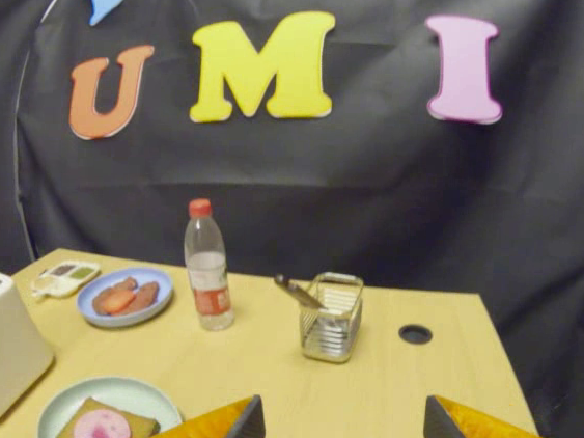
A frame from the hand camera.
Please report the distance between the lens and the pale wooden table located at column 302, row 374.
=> 0.409 meters
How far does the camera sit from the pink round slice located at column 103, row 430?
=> 0.258 meters
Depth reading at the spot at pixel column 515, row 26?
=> 0.507 meters
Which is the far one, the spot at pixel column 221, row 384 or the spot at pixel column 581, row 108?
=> the spot at pixel column 581, row 108
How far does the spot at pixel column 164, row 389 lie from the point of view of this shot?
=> 0.371 meters
